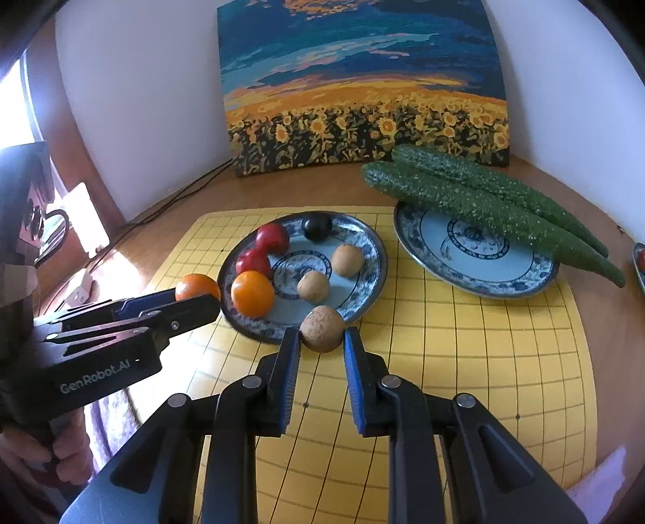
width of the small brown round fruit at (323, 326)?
2.1 centimetres

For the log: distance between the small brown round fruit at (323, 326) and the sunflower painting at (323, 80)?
37.9 centimetres

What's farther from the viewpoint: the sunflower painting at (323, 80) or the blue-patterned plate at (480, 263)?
the sunflower painting

